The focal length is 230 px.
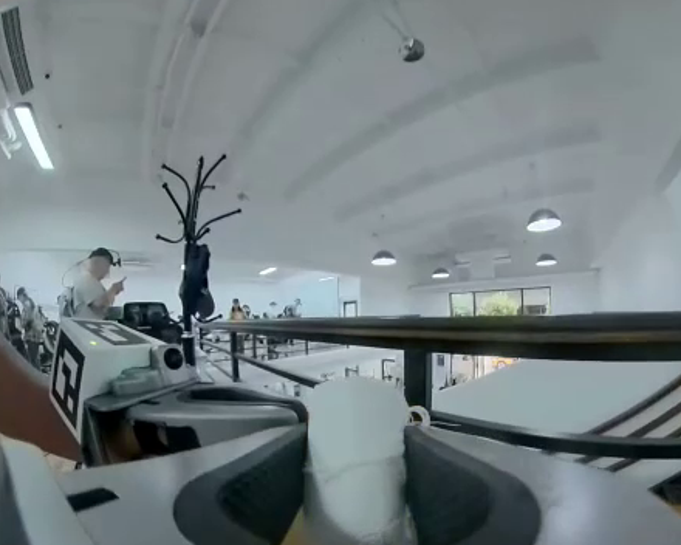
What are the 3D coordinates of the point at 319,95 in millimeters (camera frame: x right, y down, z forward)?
(-336, -2748, 3276)

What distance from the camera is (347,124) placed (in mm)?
3872

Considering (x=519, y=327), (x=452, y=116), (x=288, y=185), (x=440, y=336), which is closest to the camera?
(x=519, y=327)

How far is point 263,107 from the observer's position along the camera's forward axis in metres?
3.41

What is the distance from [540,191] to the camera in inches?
173.23

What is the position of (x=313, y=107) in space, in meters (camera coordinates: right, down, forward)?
(-0.449, -2.688, 3.506)

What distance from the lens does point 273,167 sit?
195.73 inches

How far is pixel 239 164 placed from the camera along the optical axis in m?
4.73

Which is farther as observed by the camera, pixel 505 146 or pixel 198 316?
pixel 505 146

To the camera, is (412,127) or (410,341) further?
(412,127)

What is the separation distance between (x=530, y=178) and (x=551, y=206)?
144.5cm

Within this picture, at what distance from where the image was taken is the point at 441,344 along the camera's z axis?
44.7cm

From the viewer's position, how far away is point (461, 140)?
3831mm

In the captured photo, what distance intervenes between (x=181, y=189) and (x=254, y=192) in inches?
68.63

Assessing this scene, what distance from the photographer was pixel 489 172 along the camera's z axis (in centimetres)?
440.1

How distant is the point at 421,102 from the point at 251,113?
8.878 feet

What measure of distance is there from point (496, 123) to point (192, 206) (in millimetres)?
4564
